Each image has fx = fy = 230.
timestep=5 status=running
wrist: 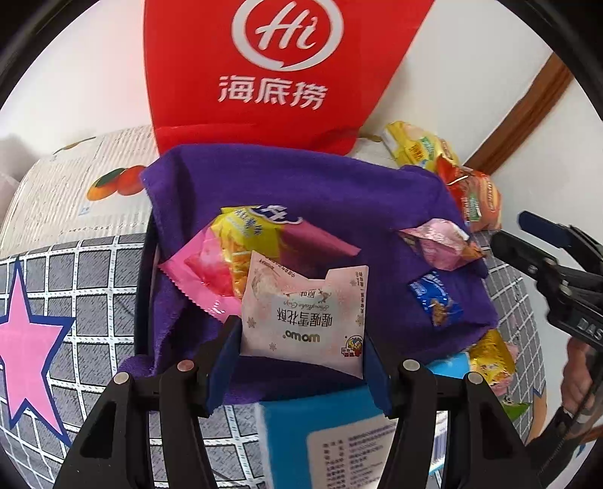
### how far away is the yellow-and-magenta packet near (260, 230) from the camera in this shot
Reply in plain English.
That's 12.0 centimeters.

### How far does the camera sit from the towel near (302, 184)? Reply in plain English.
It's 22.3 centimeters away.

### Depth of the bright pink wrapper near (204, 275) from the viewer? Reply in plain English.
14.6 centimeters, roughly.

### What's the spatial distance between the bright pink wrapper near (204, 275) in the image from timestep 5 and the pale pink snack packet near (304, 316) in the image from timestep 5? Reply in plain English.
About 8.5 centimeters.

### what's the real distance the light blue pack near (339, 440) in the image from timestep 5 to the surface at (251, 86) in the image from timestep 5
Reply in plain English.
My estimate is 25.8 centimeters.

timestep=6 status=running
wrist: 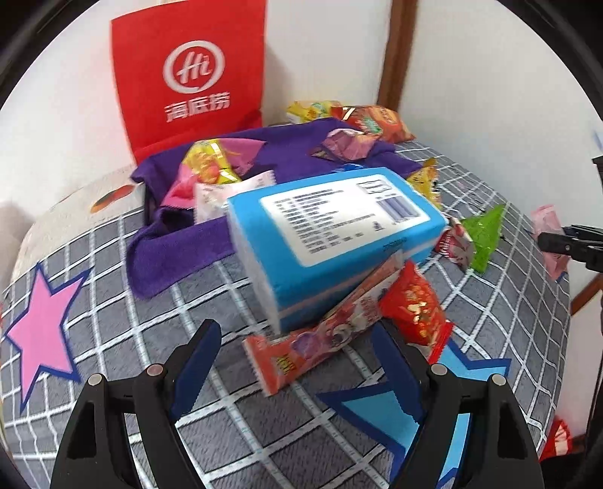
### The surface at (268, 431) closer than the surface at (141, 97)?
Yes

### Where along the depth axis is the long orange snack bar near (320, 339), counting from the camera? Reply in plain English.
13.0 centimeters, roughly.

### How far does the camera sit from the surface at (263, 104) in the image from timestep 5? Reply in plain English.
I'd say 17.5 centimeters.

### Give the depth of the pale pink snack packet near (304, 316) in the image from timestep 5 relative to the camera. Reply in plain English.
9.3 centimeters from the camera.

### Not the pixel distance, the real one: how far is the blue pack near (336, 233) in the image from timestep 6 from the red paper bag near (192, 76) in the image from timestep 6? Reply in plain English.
30.6 centimeters

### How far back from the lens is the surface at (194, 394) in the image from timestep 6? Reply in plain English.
The surface at (194, 394) in the image from timestep 6 sits about 7.3 centimeters away.

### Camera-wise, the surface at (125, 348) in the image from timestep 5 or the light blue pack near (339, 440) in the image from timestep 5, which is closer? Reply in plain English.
The light blue pack near (339, 440) in the image from timestep 5, by the look of it.

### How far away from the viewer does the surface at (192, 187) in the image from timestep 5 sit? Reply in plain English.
Roughly 18.8 centimeters.

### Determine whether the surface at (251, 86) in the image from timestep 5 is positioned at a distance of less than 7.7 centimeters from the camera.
No

